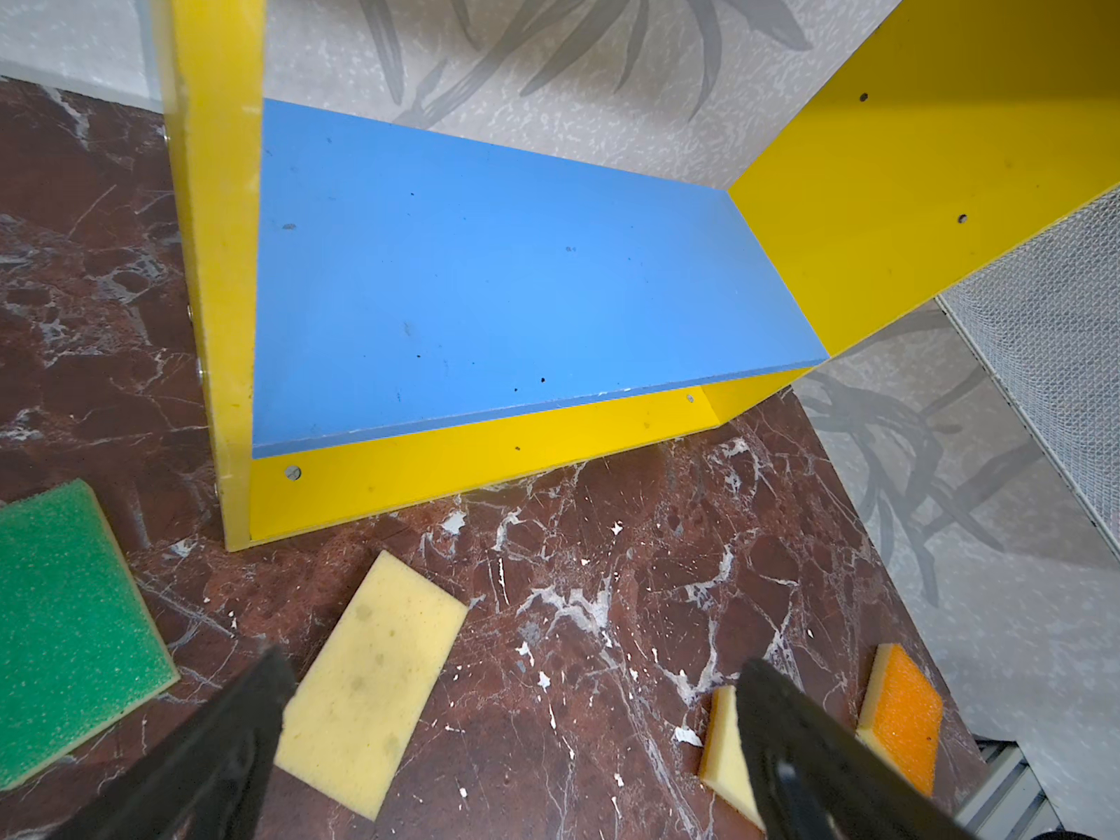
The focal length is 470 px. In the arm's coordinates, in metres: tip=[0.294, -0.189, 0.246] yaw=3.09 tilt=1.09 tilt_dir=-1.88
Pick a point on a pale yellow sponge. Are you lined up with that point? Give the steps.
Pale yellow sponge: at (350, 715)
Going straight down, the gripper lands at: (328, 720)
Gap right in the image ≈ 0.011 m
Gap up in the image ≈ 0.003 m
Image right, in the arm's axes = (cos(yaw), sin(yaw)) = (cos(3.09), sin(3.09)) = (-0.999, 0.052)
Image up, in the arm's axes = (-sin(yaw), cos(yaw)) = (-0.052, -0.999)
Move = gap right × image right + gap up × image up = 0.011 × (-0.999, 0.052) + 0.003 × (-0.052, -0.999) = (-0.011, -0.002) m
New position = tip + move = (0.294, -0.189) + (-0.011, -0.002) = (0.283, -0.191) m
Length of the move = √((-0.011)² + (-0.002)²) = 0.011 m
Lined up (within 0.02 m)? 0.011 < 0.02, so yes
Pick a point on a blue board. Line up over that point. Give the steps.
Blue board: at (480, 281)
Going straight down, the gripper lands at: (328, 720)
Gap right in the image ≈ 0.028 m
Gap up in the image ≈ 0.208 m
Image right, in the arm's axes = (cos(yaw), sin(yaw)) = (cos(3.09), sin(3.09)) = (-0.999, 0.052)
Image up, in the arm's axes = (-sin(yaw), cos(yaw)) = (-0.052, -0.999)
Move = gap right × image right + gap up × image up = 0.028 × (-0.999, 0.052) + 0.208 × (-0.052, -0.999) = (-0.039, -0.206) m
New position = tip + move = (0.294, -0.189) + (-0.039, -0.206) = (0.255, -0.395) m
Length of the move = √((-0.039)² + (-0.206)²) = 0.210 m
Already lined up (within 0.02 m)? 0.210 ≥ 0.02, so no
